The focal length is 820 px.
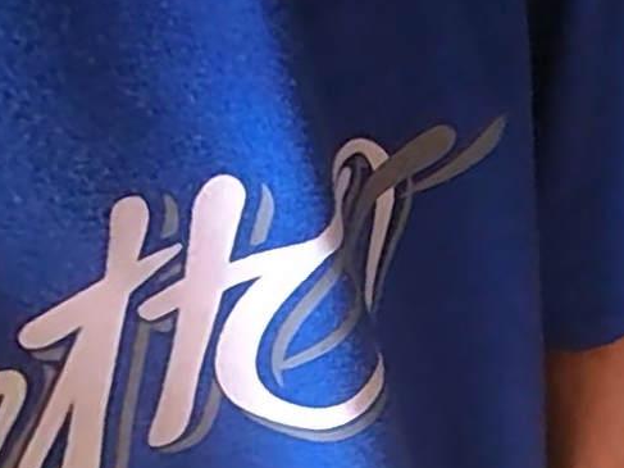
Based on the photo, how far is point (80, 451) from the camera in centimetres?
19.4

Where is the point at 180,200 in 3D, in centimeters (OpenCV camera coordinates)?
(-2.4, -0.6, 17.4)

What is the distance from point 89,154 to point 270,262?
43 millimetres

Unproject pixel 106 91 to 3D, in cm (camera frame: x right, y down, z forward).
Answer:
(-3.2, -2.3, 15.8)

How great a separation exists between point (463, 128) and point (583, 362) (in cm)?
17.8

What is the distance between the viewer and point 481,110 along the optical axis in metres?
0.214

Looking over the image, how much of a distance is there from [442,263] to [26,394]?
4.40 inches

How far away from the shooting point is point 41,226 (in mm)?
164

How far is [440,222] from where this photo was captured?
22.9 centimetres

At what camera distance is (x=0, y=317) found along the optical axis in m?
0.170

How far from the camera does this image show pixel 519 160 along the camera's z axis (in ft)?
0.783

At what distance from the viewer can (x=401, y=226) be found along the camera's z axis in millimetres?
223

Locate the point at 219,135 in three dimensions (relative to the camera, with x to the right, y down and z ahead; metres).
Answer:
(-0.015, -0.018, 0.169)

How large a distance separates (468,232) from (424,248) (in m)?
0.017

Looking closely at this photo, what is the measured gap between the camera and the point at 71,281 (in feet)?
0.567

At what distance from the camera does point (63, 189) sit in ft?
0.532
